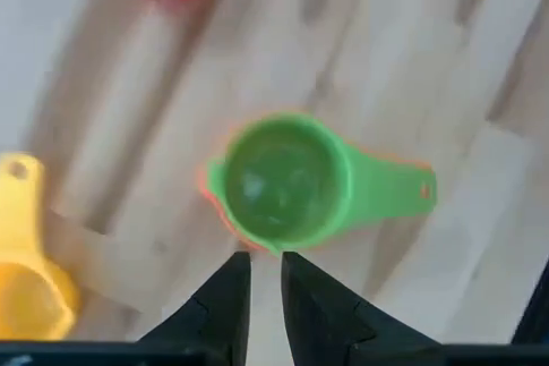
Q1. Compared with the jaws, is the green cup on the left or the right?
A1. right

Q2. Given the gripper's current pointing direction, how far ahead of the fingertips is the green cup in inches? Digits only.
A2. 6.2

